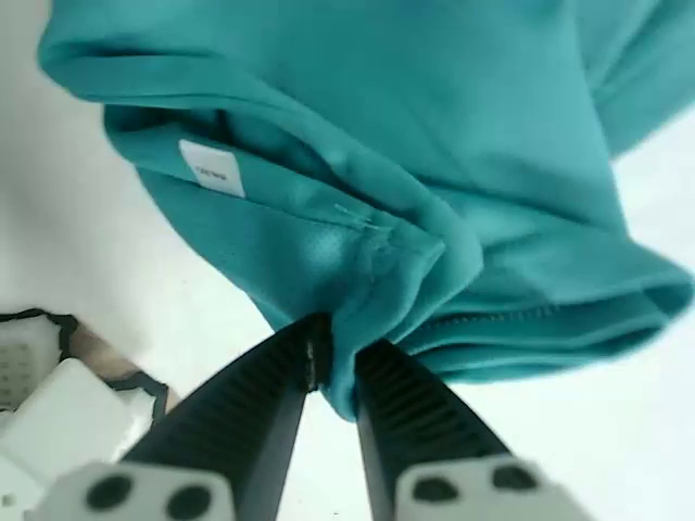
(1) Does the camera see the surface at (596, 210) at a greater distance than the surface at (262, 402)? Answer yes or no.
Solution: Yes
(2) Does the camera see the surface at (613, 104) at a greater distance than the surface at (28, 186)? Answer yes or no.
Solution: No
(3) Does the camera see the surface at (671, 367) at a greater distance than the surface at (274, 347)? Answer yes or no.
Solution: Yes
(4) Let me know the depth of the surface at (539, 157). In cm, please.
Solution: Around 15.6 cm
(5) In the actual world, the surface at (28, 186) is how far from the surface at (613, 104) (cm)?
Solution: Around 21.3 cm
(6) Report the point-to-point distance between the surface at (539, 157) and the surface at (596, 210). In cm, please.
Solution: Around 2.7 cm
